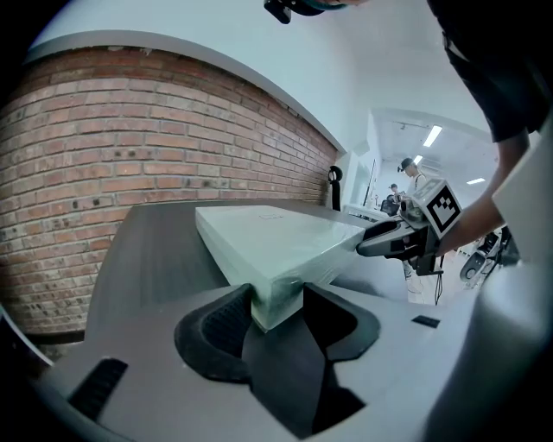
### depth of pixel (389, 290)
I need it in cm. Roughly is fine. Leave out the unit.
20

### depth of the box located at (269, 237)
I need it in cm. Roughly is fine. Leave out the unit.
14

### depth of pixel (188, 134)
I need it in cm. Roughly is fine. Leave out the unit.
45

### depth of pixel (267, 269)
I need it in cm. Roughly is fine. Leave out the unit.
10

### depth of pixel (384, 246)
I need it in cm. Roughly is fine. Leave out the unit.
17

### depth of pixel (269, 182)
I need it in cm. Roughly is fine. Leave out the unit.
88

